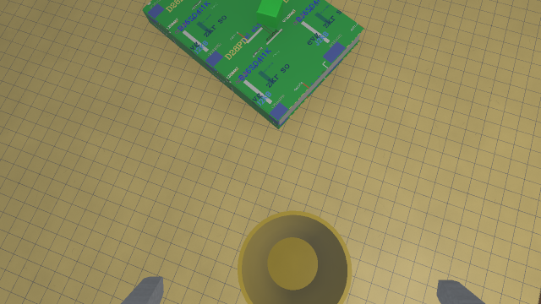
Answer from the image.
(1) From the camera, how far is the spot at (67, 170)?
Solution: ~15.6 inches
(2) From the camera, how far is the book at (259, 49)?
Solution: ~15.6 inches
(3) From the camera, how far is the spot at (61, 31)?
Solution: ~17.5 inches
(4) From the camera, how far is the cube at (270, 13)?
Solution: ~15.0 inches
(5) From the camera, how far is the cup at (294, 262)?
Solution: ~14.0 inches
(6) From the camera, how far is the spot at (112, 190)?
Solution: ~15.3 inches
(7) How far is the book at (259, 49) away from the spot at (5, 38)?
Solution: ~12.4 inches
